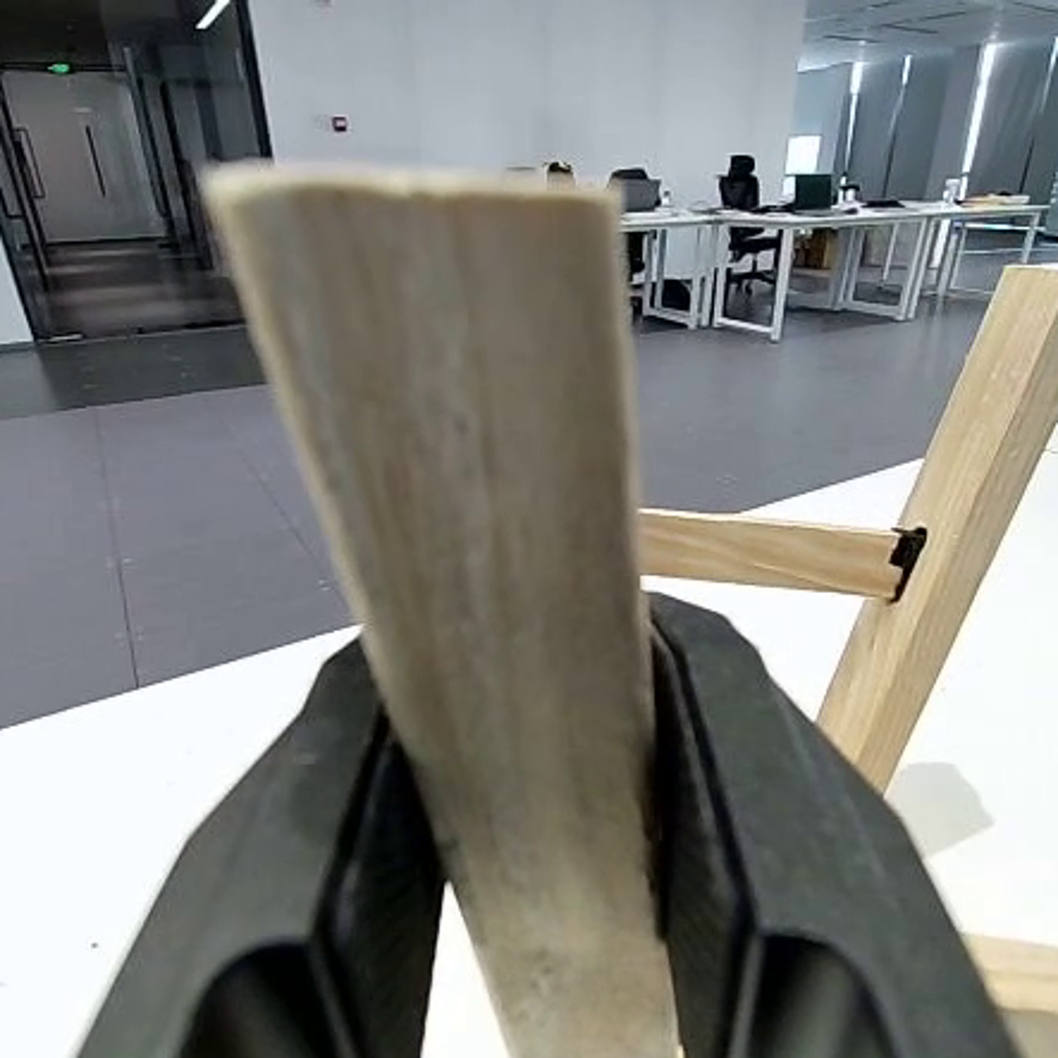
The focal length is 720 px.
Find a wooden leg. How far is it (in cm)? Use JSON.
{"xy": [1044, 321], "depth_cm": 17.1}
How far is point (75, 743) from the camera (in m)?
0.38
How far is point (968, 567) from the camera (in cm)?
20.0
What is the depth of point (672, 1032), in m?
0.09
